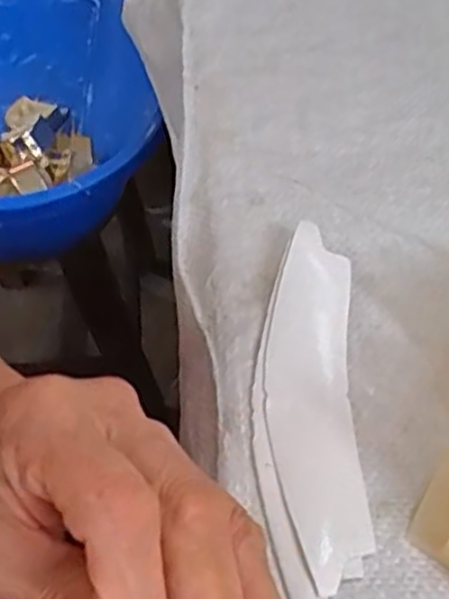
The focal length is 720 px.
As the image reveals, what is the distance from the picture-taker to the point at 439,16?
1.458ft

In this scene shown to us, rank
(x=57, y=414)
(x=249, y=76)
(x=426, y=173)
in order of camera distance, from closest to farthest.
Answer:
(x=57, y=414), (x=426, y=173), (x=249, y=76)

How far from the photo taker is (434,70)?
41.7cm

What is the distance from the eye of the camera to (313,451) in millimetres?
276

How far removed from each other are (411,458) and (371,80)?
22.5 centimetres

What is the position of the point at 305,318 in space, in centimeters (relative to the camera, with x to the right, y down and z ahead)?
(3.5, 0.8, 31.2)

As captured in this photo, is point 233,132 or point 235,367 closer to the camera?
point 235,367

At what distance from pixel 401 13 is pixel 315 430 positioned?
285 millimetres

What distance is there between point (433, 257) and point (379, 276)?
0.027 metres

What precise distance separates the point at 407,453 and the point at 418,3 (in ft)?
0.980

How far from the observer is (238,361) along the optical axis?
0.307 metres

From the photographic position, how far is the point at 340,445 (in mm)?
281

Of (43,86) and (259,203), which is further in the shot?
(43,86)

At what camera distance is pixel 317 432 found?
0.928 feet

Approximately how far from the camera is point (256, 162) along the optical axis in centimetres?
36.8

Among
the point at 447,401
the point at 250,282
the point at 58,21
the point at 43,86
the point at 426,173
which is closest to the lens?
the point at 447,401

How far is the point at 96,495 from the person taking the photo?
152 millimetres

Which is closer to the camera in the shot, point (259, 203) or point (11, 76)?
point (259, 203)

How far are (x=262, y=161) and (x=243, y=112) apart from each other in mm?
39

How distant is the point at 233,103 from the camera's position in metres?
0.396

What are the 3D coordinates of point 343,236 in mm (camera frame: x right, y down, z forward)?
(56, -29, 340)

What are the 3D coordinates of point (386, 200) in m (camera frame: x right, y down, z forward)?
(0.078, -0.047, 0.349)

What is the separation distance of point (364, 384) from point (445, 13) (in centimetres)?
26.7
